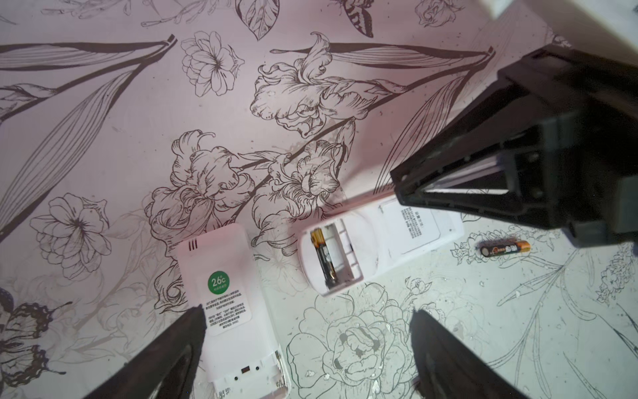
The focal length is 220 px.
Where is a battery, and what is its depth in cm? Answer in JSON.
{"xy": [490, 251], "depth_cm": 20.6}
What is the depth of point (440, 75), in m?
0.241
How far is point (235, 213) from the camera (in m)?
0.196
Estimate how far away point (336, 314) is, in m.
0.191
